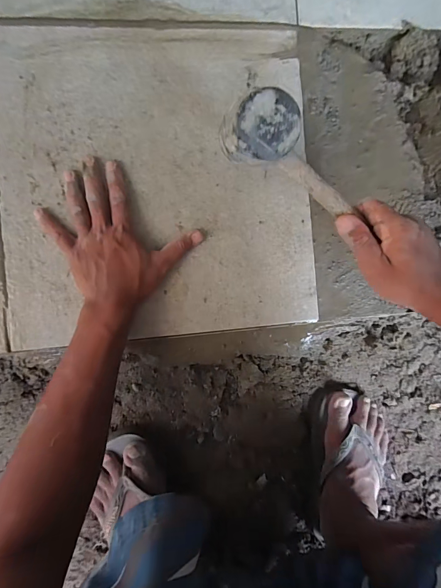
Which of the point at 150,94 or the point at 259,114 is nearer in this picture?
the point at 259,114

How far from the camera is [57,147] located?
1.312ft

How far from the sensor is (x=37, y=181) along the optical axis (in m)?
0.399

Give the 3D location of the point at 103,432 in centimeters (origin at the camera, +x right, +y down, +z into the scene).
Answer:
(-12.3, 14.5, 35.2)

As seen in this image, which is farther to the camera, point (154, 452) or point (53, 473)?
point (154, 452)

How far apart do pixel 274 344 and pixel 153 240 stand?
221 millimetres

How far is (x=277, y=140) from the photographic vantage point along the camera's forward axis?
26.6 centimetres

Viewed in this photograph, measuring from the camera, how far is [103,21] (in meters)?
0.401

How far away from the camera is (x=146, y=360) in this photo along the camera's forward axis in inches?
17.88

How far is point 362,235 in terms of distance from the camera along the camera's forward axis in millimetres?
331

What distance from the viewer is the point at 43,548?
0.283m

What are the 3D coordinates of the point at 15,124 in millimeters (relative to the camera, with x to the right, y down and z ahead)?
(-252, -208, 392)

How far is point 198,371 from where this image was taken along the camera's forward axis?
1.588ft

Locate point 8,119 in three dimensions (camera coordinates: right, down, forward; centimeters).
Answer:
(-26.0, -21.4, 39.0)

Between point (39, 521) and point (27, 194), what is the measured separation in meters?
0.345

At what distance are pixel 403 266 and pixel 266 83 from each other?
306 mm

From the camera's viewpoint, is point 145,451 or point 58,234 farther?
point 145,451

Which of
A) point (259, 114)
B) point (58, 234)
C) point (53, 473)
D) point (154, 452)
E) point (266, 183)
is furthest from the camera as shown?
point (154, 452)

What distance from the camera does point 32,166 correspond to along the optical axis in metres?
0.396

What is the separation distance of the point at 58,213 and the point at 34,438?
0.835 feet

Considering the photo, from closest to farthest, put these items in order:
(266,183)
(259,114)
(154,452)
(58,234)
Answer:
(259,114)
(58,234)
(266,183)
(154,452)

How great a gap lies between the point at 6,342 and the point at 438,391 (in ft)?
2.110

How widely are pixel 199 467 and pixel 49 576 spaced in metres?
0.248
